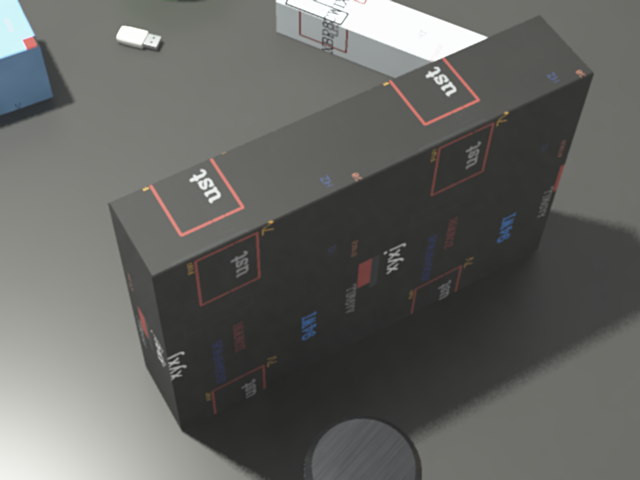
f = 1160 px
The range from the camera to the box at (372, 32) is 37.1in.
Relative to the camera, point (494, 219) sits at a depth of 31.2in.
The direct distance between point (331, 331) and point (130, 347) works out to 5.7in.
